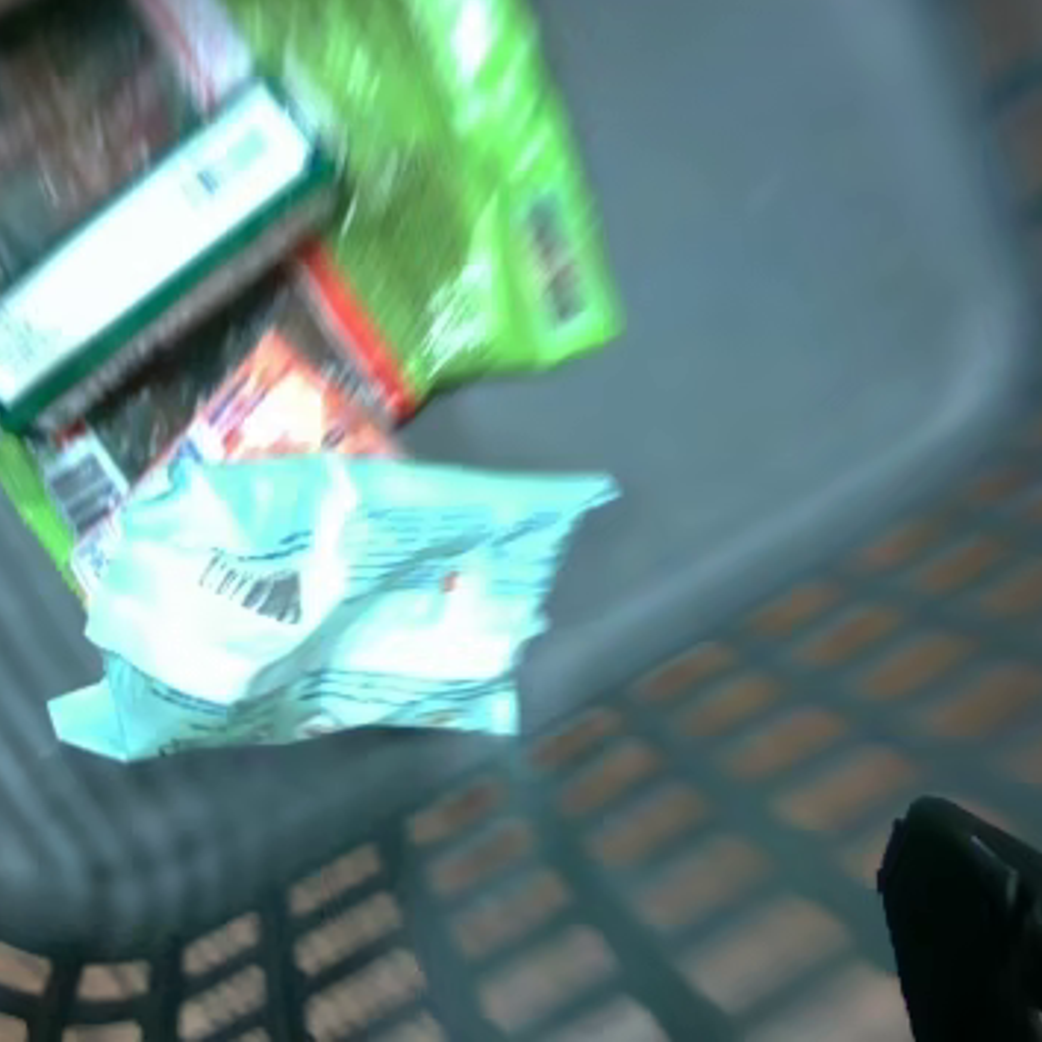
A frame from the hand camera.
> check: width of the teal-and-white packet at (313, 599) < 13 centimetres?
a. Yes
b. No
a. Yes
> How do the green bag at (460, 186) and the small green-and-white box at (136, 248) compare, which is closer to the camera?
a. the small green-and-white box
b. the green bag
a. the small green-and-white box
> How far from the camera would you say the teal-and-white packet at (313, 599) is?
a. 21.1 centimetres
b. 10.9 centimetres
a. 21.1 centimetres
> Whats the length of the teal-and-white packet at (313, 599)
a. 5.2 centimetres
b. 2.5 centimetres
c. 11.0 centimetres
c. 11.0 centimetres
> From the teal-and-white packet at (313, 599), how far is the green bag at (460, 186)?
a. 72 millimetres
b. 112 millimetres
b. 112 millimetres
